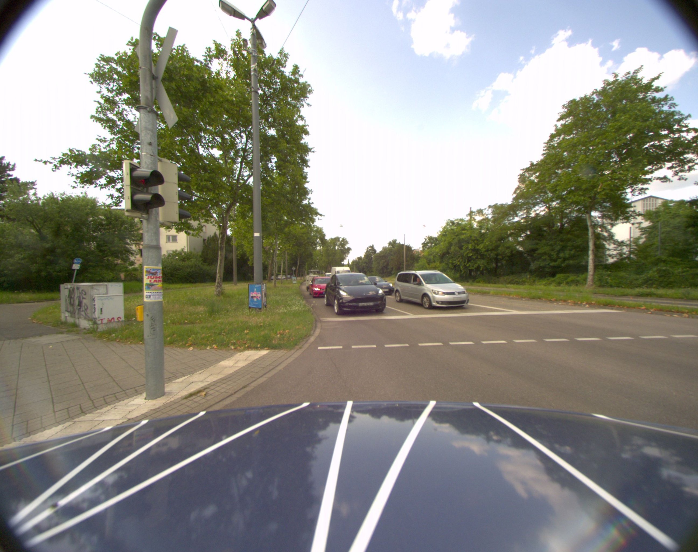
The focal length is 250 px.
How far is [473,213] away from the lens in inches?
1274

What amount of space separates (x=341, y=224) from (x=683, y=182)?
1099 inches

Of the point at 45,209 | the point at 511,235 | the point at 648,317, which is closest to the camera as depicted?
the point at 648,317

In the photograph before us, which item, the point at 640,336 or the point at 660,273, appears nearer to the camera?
the point at 640,336

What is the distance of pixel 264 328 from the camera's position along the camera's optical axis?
6.87 metres

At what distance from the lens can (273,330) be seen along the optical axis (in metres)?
6.81

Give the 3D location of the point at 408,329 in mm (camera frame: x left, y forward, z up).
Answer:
(-1709, 7261, -1493)

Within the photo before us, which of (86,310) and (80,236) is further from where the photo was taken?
(80,236)

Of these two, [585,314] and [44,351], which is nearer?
[44,351]

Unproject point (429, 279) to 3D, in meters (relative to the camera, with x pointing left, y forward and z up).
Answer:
(-3.80, 11.79, -0.03)

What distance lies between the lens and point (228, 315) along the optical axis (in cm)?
947

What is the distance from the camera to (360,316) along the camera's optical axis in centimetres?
961

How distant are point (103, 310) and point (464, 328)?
1074 centimetres

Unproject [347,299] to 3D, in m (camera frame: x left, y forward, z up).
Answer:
(0.12, 9.17, -0.77)

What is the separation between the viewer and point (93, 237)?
71.6ft

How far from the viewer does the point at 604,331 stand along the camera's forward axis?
21.0 feet

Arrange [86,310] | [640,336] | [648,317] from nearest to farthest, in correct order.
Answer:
[640,336] < [86,310] < [648,317]

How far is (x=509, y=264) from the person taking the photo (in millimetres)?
29178

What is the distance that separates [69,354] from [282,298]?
32.5 ft

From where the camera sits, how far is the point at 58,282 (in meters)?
21.0

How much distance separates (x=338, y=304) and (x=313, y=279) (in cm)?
1091

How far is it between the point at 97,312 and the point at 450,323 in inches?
421

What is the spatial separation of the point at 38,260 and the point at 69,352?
2262 cm
